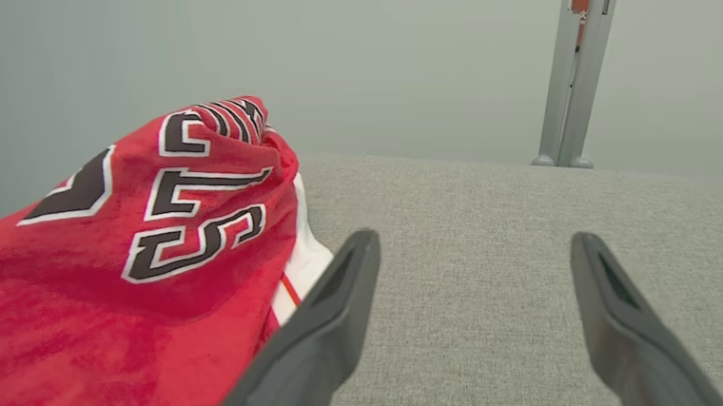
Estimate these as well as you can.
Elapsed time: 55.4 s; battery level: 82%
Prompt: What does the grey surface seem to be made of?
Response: It seems to be covered in a woven fabric.

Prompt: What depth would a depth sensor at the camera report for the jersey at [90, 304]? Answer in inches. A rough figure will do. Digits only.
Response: 9

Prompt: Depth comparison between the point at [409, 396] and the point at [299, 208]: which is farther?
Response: point at [299, 208]

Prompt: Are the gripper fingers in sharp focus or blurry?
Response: Blurry

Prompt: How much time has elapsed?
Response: The elapsed time is 55.4 s.

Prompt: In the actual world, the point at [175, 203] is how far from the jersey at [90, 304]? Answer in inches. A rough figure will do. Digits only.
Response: 2

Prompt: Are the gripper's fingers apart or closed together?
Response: Apart

